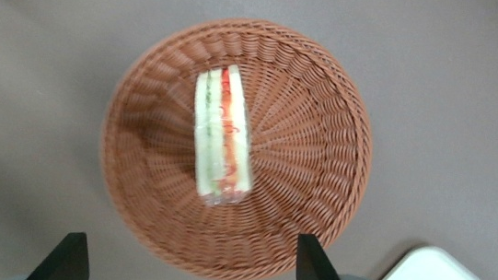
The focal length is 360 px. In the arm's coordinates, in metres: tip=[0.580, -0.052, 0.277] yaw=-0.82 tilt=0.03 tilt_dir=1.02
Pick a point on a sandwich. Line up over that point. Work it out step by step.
Sandwich: at (223, 134)
Spot straight below the gripper: (208, 154)
Gap right in the image: about 0.014 m
Gap up in the image: about 0.016 m
Image right, in the arm's axes = (cos(yaw), sin(yaw)) = (cos(-0.82), sin(-0.82)) = (0.682, -0.731)
Image up, in the arm's axes = (-sin(yaw), cos(yaw)) = (0.731, 0.682)
Move = gap right * image right + gap up * image up = 0.014 * (0.682, -0.731) + 0.016 * (0.731, 0.682) = (0.021, 0.001) m
Goal = tip + move = (0.580, -0.052) + (0.021, 0.001) = (0.601, -0.051) m
Length of the move = sqrt(0.021^2 + 0.001^2) = 0.021 m
Lined up to begin with (within 0.02 m)? 0.021 >= 0.02, so no
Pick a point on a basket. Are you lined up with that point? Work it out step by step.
Basket: at (311, 138)
Spot straight below the gripper: (208, 154)
Gap right in the image: about 0.118 m
Gap up in the image: about -0.004 m
Image right, in the arm's axes = (cos(yaw), sin(yaw)) = (cos(-0.82), sin(-0.82)) = (0.682, -0.731)
Image up, in the arm's axes = (-sin(yaw), cos(yaw)) = (0.731, 0.682)
Move = gap right * image right + gap up * image up = 0.118 * (0.682, -0.731) + (-0.004) * (0.731, 0.682) = (0.078, -0.089) m
Goal = tip + move = (0.580, -0.052) + (0.078, -0.089) = (0.658, -0.141) m
Length of the move = sqrt(0.078^2 + (-0.089)^2) = 0.118 m
Lined up (within 0.02 m)? 0.118 >= 0.02, so no
